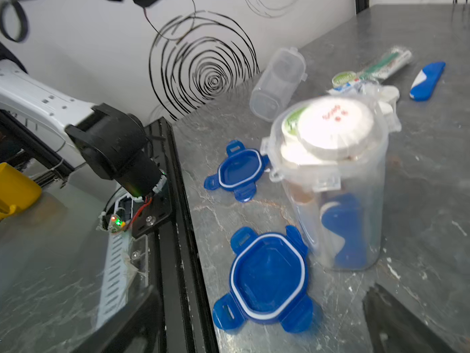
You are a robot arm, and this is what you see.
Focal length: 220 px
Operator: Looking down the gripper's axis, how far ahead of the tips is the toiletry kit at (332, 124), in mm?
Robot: 66
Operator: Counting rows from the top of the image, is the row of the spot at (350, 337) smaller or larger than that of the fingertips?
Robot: larger
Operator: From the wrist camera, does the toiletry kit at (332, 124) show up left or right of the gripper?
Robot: right
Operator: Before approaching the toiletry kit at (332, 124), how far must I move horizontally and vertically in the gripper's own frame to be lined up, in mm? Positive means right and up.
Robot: [39, 50]
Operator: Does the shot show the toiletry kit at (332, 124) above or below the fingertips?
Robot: above
